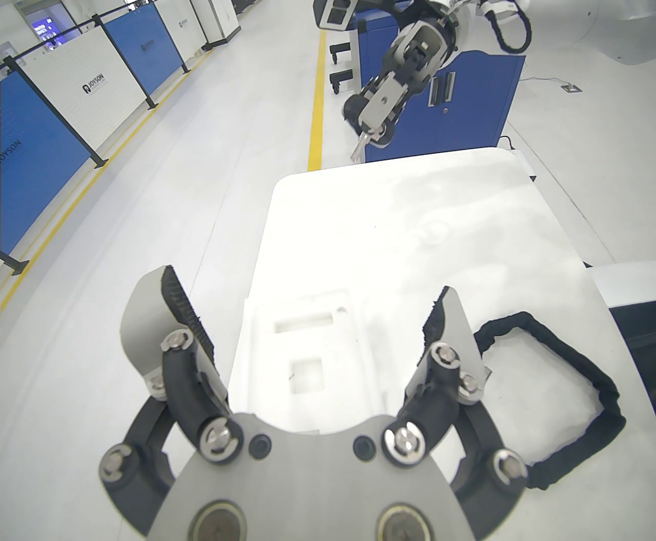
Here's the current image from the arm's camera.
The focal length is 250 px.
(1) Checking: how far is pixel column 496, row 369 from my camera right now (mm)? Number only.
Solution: 336
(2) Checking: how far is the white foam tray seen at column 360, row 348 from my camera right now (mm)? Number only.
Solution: 363
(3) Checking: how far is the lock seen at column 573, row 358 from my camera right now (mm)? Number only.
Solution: 302
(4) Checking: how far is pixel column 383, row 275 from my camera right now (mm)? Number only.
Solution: 459
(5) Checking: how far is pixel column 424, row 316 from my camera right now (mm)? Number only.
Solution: 400
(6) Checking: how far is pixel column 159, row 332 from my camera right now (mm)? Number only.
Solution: 81
